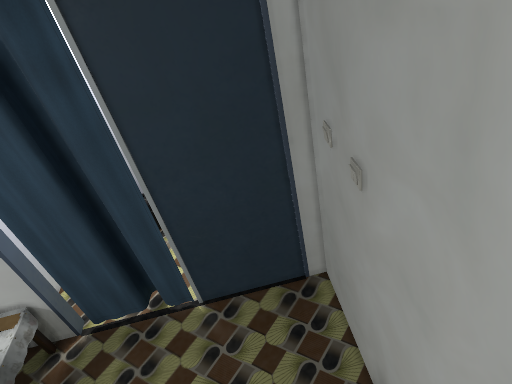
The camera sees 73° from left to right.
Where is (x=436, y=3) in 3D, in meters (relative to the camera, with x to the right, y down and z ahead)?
(0.288, -0.301, 0.547)

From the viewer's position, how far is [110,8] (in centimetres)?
128.5

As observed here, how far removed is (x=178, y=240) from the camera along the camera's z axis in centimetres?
201.7

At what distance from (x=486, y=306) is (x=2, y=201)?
2.015 meters

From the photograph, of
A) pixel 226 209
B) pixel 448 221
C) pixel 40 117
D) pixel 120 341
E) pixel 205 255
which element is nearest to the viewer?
pixel 448 221

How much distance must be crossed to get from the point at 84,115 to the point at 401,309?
1472mm

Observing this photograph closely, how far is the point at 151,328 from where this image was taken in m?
2.297

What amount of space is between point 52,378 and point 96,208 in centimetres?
115.3

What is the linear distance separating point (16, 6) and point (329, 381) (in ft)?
7.162

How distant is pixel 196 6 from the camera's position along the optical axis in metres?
1.325

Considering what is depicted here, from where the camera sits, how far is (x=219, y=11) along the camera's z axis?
1.347 meters

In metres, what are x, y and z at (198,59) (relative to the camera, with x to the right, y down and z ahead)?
(-0.242, -0.557, 1.440)

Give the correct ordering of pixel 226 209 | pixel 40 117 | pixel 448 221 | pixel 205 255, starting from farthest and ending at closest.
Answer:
pixel 205 255, pixel 226 209, pixel 40 117, pixel 448 221

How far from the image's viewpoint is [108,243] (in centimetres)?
203.2

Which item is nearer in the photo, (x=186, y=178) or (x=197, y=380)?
(x=186, y=178)

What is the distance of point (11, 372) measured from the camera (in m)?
1.865

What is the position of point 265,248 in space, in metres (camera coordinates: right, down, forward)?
(0.060, 0.358, 2.171)

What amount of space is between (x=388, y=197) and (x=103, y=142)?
1.291m

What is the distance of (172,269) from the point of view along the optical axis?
216.4 centimetres

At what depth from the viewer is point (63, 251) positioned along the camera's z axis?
1947mm

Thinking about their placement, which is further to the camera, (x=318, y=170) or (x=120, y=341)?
(x=120, y=341)

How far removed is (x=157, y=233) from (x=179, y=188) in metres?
0.350

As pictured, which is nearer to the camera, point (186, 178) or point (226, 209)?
point (186, 178)
